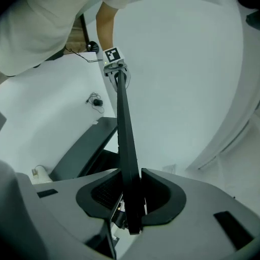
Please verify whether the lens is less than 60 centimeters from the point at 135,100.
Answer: no
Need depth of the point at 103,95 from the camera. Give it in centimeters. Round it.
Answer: 72 centimeters
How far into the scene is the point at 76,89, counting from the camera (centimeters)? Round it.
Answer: 47 centimeters
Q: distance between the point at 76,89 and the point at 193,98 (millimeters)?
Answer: 1506 millimeters
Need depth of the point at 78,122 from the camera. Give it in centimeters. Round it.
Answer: 54 centimeters
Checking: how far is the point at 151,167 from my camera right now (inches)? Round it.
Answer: 119 inches
